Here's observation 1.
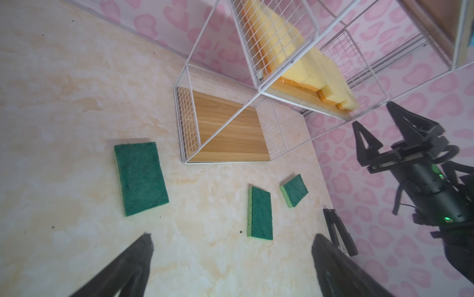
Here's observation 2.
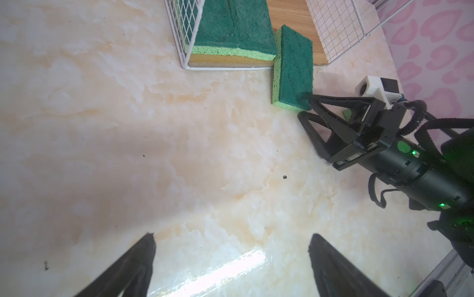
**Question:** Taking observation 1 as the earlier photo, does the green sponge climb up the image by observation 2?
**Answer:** Yes.

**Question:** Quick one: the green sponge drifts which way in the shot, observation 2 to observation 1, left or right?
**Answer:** Left.

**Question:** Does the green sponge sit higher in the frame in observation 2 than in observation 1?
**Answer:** Yes.

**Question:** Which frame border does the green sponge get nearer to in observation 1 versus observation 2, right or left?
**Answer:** Left.

